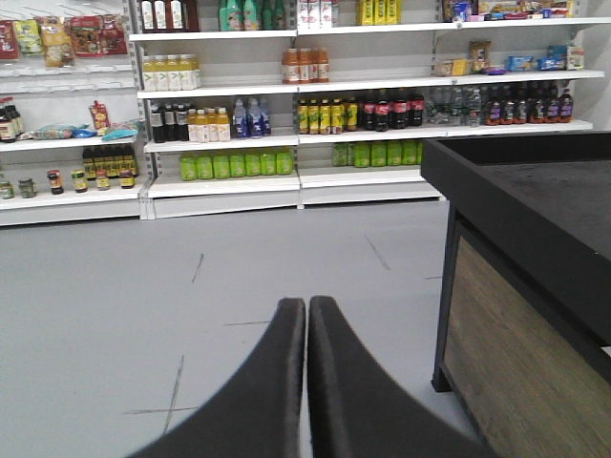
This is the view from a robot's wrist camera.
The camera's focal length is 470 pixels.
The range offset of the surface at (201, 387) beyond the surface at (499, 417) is 409 millimeters.
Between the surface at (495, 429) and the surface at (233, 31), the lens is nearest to the surface at (495, 429).
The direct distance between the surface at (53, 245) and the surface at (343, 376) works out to 2634 millimeters.
